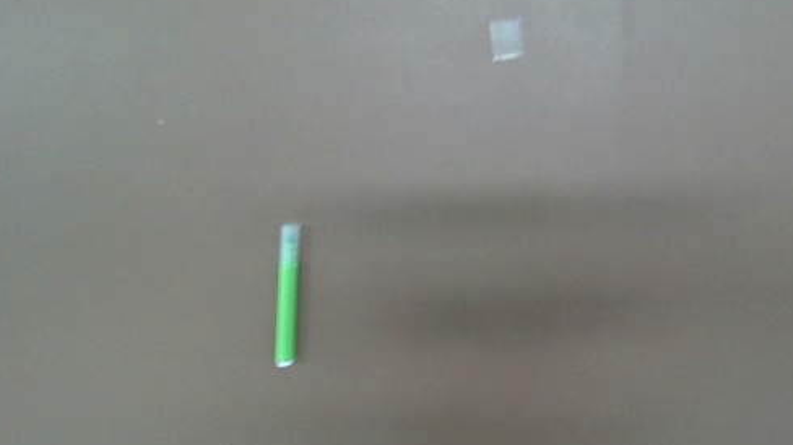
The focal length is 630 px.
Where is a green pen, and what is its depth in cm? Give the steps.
Position in the image: (286, 340)
Endpoints: (285, 366), (291, 225)
Span in pixels = sqrt((291 - 285)^2 + (366 - 225)^2) = 141 px
Actual span ≈ 13.3 cm
Depth = focal length * actual span / span in pixels = 630 * 13.3 / 141 = 59.4 cm
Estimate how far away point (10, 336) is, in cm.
60.0
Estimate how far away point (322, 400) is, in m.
0.593
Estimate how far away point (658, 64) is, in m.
0.503
